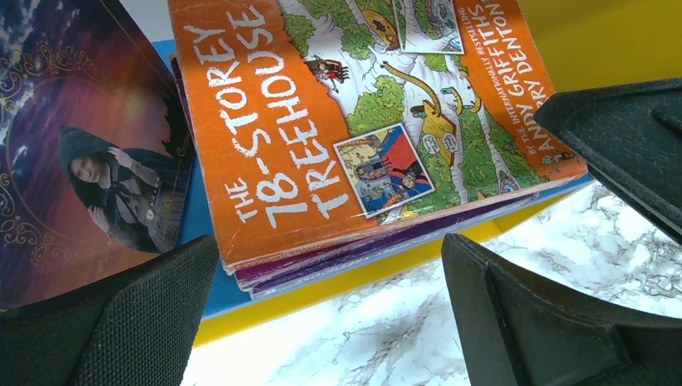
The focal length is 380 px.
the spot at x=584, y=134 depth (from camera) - 13.1 centimeters
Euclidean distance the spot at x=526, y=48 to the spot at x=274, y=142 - 15.8 centimeters
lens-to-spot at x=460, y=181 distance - 18.2 centimeters
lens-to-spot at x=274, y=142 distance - 16.8 centimeters
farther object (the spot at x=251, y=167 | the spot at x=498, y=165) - The spot at x=498, y=165
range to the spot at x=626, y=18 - 24.0 centimeters
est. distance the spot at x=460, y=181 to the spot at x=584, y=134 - 6.1 centimeters
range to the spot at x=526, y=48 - 21.5 centimeters
